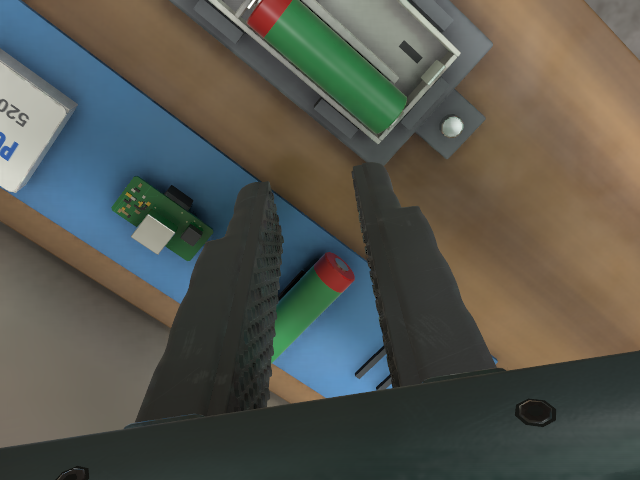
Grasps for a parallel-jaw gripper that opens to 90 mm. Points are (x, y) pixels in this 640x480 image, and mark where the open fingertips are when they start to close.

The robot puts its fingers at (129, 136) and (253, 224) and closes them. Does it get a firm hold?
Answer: No

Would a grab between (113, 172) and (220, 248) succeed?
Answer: Yes

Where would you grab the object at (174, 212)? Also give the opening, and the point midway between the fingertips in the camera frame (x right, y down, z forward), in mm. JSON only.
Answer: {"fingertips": [[137, 251], [197, 176]], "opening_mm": 47, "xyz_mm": [-69, -11, 260]}

